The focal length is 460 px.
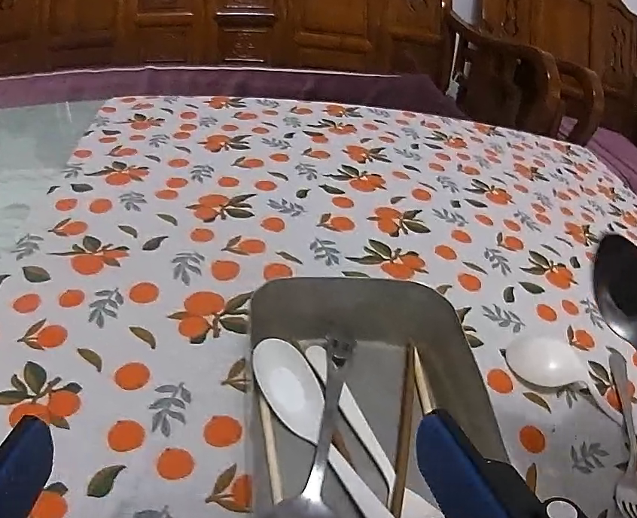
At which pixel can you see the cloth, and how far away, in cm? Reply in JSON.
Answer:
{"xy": [312, 198], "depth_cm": 44.4}

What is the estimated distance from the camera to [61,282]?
30.5cm

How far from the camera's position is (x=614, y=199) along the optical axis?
0.61 m

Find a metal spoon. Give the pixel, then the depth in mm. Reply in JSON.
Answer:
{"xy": [623, 296], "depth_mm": 156}

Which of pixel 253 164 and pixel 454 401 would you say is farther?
pixel 253 164

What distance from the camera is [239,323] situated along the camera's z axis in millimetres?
304

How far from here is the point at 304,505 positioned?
20.5cm

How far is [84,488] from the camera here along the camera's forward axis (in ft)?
0.64

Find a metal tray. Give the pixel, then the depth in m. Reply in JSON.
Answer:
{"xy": [455, 326], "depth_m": 0.261}

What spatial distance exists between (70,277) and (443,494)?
1.004 feet

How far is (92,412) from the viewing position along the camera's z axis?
0.23 metres

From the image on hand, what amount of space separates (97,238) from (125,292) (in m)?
0.08

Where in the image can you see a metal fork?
(630, 488)

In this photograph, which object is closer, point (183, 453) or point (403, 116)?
point (183, 453)

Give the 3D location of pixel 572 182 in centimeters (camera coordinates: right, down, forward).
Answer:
(38.2, -11.6, 60.9)

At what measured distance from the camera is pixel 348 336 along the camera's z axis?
29.6 cm

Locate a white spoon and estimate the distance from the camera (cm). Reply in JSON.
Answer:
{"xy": [288, 388], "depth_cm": 24.9}

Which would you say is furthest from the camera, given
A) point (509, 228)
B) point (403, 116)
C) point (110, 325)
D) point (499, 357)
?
point (403, 116)

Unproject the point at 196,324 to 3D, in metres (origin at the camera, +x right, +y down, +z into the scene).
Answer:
(-0.080, 0.044, 0.297)

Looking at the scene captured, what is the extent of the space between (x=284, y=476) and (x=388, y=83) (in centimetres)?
112.4

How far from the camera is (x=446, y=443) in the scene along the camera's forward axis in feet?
0.33

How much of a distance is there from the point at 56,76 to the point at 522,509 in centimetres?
130.5
